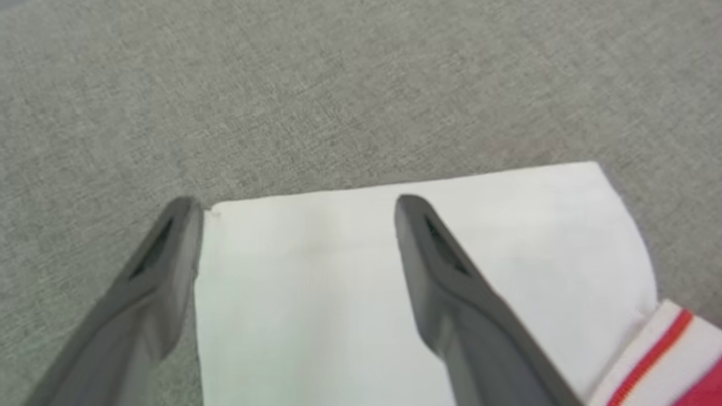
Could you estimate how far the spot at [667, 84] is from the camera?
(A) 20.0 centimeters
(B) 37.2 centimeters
(A)

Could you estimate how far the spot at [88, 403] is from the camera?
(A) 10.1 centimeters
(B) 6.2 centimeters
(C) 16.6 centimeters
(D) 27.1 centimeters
(B)

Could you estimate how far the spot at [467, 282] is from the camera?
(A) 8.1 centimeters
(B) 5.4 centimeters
(A)

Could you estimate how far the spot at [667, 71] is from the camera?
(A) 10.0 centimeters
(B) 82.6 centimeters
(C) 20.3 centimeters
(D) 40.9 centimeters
(C)

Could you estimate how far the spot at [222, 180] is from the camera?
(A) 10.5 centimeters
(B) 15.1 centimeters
(B)

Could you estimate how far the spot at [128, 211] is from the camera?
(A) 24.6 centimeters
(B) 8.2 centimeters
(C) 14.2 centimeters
(C)

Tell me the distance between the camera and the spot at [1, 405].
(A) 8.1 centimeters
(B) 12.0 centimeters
(B)

